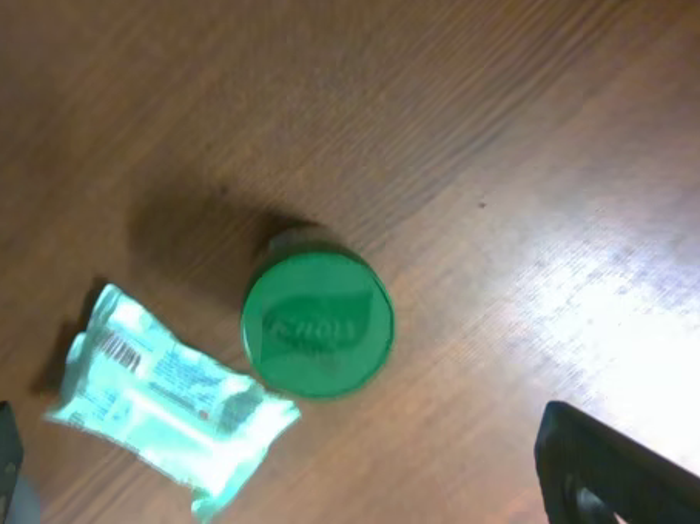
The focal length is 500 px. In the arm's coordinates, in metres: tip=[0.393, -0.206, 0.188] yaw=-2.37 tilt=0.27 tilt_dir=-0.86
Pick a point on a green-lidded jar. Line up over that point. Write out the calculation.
Green-lidded jar: pixel (319, 322)
Going straight down, the gripper lands at: (279, 287)
Error right in the image: about 0.017 m
Error up in the image: about -0.015 m
Image right, in the arm's axes = (cos(yaw), sin(yaw)) = (cos(-2.37), sin(-2.37)) = (-0.717, -0.697)
Image up, in the arm's axes = (-sin(yaw), cos(yaw)) = (0.697, -0.717)
Move = error right * image right + error up * image up = 0.017 * (-0.717, -0.697) + (-0.015) * (0.697, -0.717) = (-0.023, -0.001) m
Goal = tip + move = (0.393, -0.206) + (-0.023, -0.001) = (0.370, -0.207) m
Length of the move = sqrt((-0.023)^2 + (-0.001)^2) = 0.023 m
Already lined up (within 0.02 m)? 0.023 >= 0.02, so no
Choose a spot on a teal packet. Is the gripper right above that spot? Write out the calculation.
Teal packet: pixel (151, 395)
Going straight down, the gripper lands at: (279, 287)
Error right in the image: about -0.068 m
Error up in the image: about -0.074 m
Image right, in the arm's axes = (cos(yaw), sin(yaw)) = (cos(-2.37), sin(-2.37)) = (-0.717, -0.697)
Image up, in the arm's axes = (-sin(yaw), cos(yaw)) = (0.697, -0.717)
Move = error right * image right + error up * image up = -0.068 * (-0.717, -0.697) + (-0.074) * (0.697, -0.717) = (-0.003, 0.100) m
Goal = tip + move = (0.393, -0.206) + (-0.003, 0.100) = (0.390, -0.106) m
Length of the move = sqrt((-0.003)^2 + 0.100^2) = 0.100 m
Lined up (within 0.02 m)? 0.100 >= 0.02, so no
